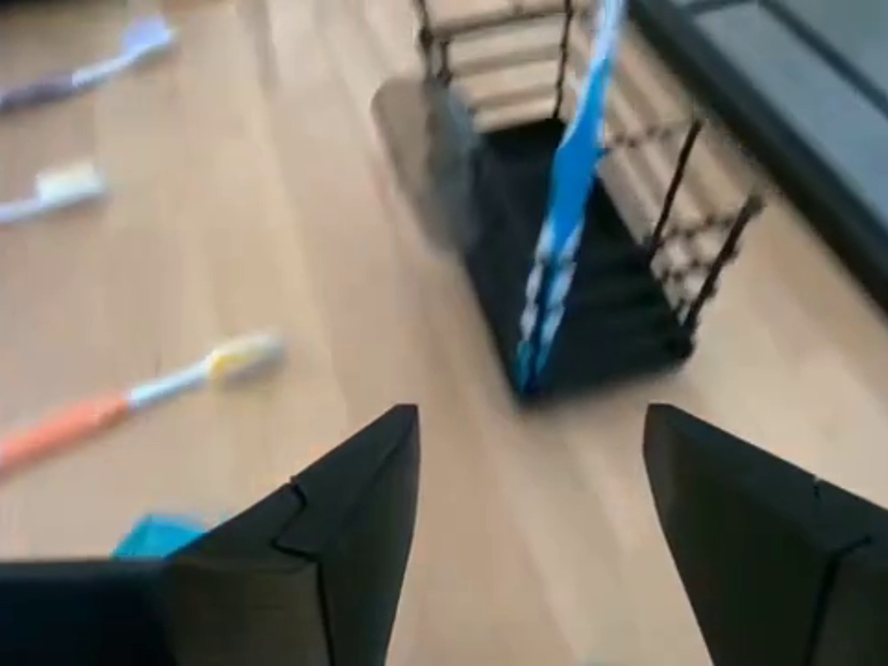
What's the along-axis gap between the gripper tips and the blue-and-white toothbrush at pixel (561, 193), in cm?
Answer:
9.1 centimeters ahead.
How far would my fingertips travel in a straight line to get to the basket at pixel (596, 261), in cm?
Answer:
Around 17.6 centimeters to the basket at pixel (596, 261).
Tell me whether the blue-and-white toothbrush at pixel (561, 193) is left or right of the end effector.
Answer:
Hmm, right.
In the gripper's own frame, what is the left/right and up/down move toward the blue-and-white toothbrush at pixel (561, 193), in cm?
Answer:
The gripper should go 1.3 centimeters to the right and 3.0 centimeters up.
